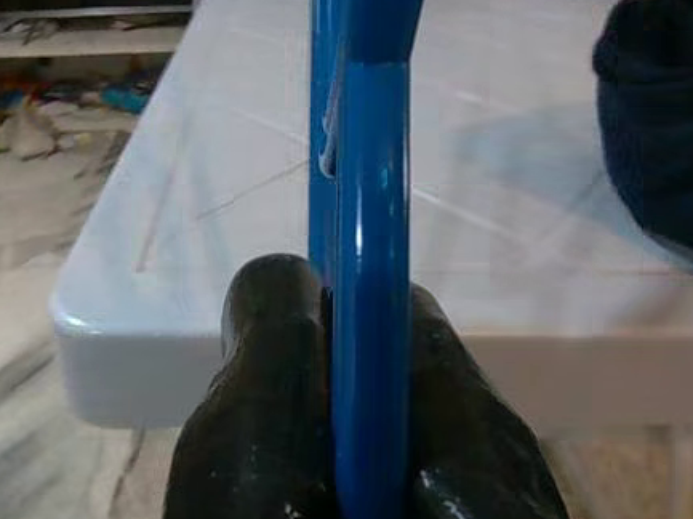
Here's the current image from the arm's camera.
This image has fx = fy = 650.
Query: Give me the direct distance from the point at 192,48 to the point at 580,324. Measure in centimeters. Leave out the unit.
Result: 36.2
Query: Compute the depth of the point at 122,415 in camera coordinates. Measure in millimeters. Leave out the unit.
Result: 203
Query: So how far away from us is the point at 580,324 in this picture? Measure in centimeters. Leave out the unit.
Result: 21.2
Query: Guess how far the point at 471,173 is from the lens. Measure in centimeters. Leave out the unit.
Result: 30.2
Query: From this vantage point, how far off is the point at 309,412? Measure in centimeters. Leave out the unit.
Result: 6.3
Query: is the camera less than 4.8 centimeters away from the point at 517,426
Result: No
